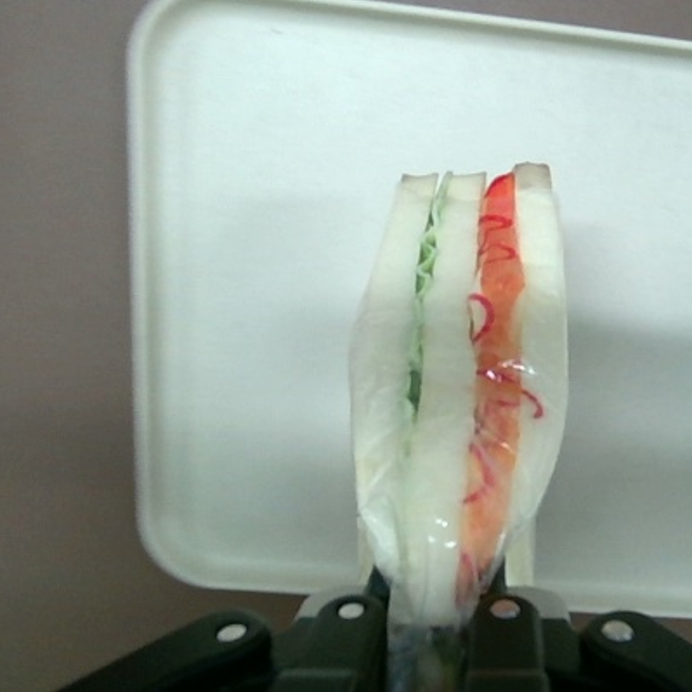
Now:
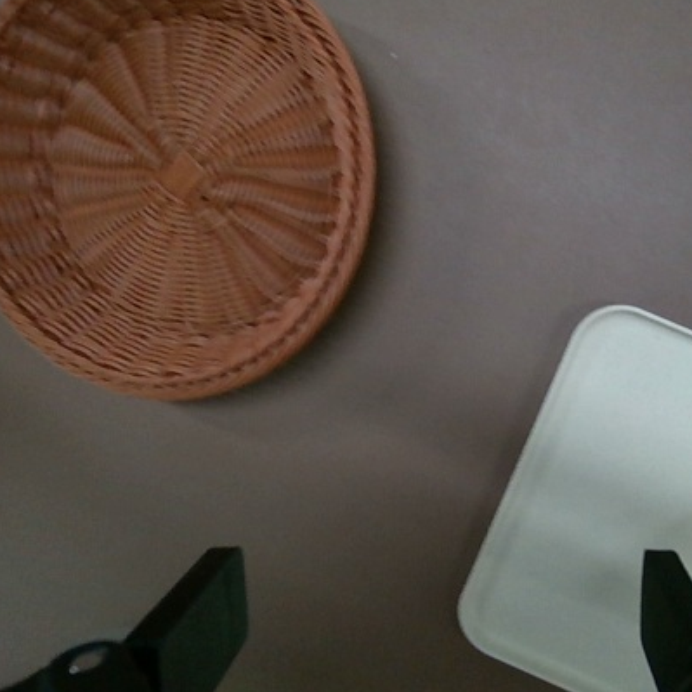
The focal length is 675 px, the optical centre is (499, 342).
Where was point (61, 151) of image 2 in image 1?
out of view
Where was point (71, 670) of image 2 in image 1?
on the gripper
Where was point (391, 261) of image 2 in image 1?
out of view
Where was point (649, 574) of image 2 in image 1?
on the gripper
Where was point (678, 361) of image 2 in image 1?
[322, 58]
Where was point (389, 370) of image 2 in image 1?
out of view
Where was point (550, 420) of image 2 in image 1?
[165, 217]
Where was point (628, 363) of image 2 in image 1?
[247, 86]
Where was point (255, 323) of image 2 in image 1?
out of view
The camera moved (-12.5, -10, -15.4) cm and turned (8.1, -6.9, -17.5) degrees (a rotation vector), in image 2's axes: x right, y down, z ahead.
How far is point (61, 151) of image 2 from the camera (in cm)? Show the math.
In image 1: out of view, so can't triangulate
Estimated depth ~ 47.6 cm
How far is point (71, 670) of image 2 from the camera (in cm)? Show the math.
In image 1: it moves with the camera, so can't triangulate
Estimated depth ~ 10.0 cm
